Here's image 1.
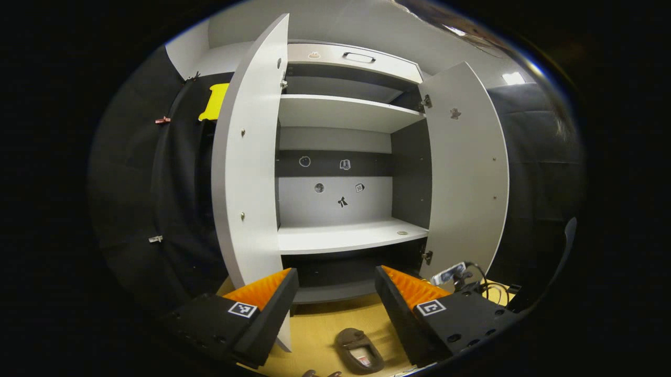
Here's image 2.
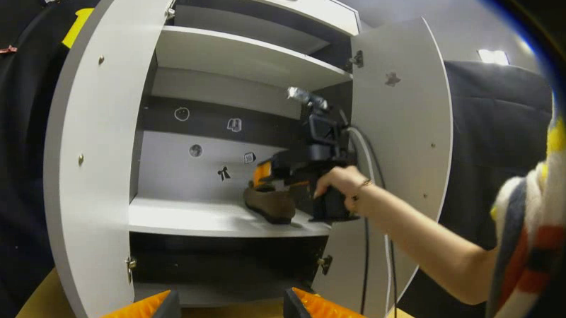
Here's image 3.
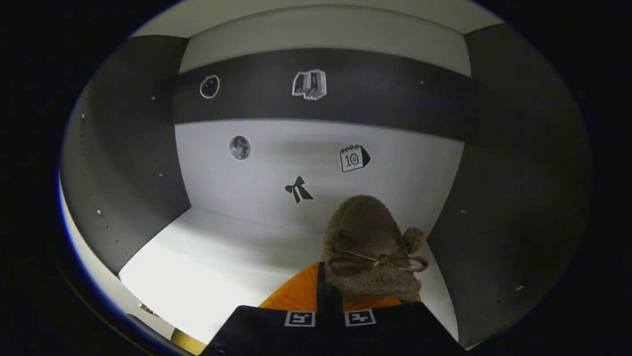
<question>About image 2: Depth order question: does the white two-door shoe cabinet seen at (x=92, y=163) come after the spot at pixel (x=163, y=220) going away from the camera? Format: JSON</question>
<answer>{"answer": false}</answer>
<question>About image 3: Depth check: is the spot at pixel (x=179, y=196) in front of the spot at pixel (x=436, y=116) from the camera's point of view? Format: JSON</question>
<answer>{"answer": false}</answer>
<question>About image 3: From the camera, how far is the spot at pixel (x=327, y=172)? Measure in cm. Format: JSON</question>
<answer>{"answer_cm": 25.6}</answer>
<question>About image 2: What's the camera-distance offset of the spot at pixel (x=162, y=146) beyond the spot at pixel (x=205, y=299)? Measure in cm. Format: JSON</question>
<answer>{"answer_cm": 21.4}</answer>
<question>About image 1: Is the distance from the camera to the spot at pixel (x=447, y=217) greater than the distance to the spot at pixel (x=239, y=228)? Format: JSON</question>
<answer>{"answer": true}</answer>
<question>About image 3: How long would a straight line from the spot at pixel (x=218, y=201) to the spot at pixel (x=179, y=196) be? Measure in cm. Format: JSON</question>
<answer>{"answer_cm": 10.0}</answer>
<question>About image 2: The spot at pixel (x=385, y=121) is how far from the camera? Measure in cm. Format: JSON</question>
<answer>{"answer_cm": 46.7}</answer>
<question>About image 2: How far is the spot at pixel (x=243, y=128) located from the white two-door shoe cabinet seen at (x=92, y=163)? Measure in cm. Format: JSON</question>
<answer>{"answer_cm": 56.6}</answer>
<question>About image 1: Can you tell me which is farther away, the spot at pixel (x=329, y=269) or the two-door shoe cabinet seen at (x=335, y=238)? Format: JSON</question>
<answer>{"answer": "spot at pixel (x=329, y=269)"}</answer>
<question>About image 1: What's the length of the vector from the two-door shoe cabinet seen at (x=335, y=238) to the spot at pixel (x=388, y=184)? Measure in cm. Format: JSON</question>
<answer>{"answer_cm": 41.0}</answer>
